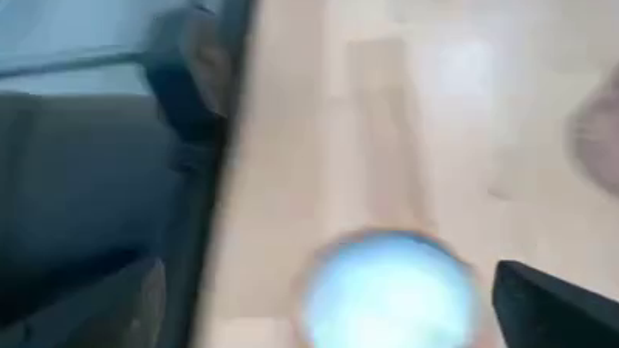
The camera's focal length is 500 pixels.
The point at (367, 101) is how far from the camera, in centimeters?
Answer: The camera is 27.5 centimeters from the point at (367, 101).
Looking at this photo, what's the depth of the point at (398, 345), in centimeters?
Answer: About 14.5 centimeters.
What depth would a depth sensor at the camera report for the point at (166, 225), in centimeters?
Answer: It's roughly 23.3 centimeters from the lens.
Between the point at (607, 328) and the point at (342, 282), which is nearer the lens?
Answer: The point at (607, 328) is nearer the lens.
Estimate the distance that separates the point at (319, 87) and the point at (367, 101). Measure in centimeters.
Answer: roughly 3.1 centimeters
What's the distance between the point at (607, 328) and the point at (350, 319), in centimeters?
Answer: Close to 8.6 centimeters.
Can you tell how far the point at (319, 87) is from the camera, in centimeters?
Answer: Estimated at 29.0 centimeters.
How far does the point at (350, 319) lie from the point of view of this shot, in centimeters?
Answer: Its depth is about 15.2 centimeters.
